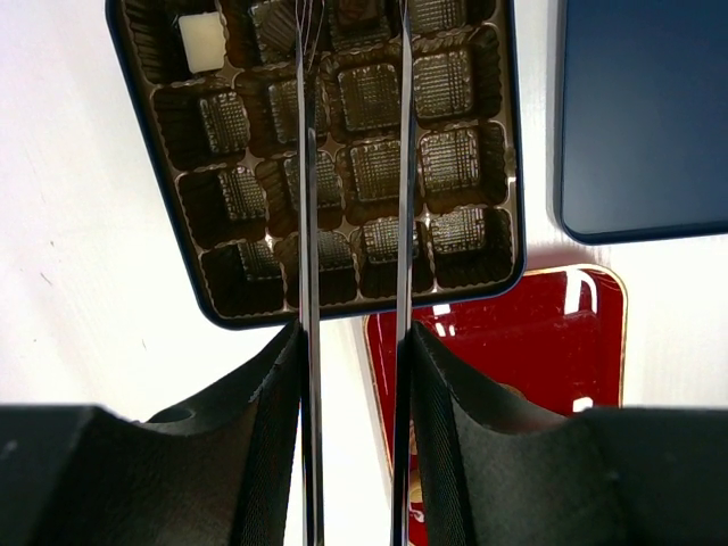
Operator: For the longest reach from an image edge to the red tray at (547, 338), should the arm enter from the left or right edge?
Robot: left
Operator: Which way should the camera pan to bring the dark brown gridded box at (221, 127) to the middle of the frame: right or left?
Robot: left
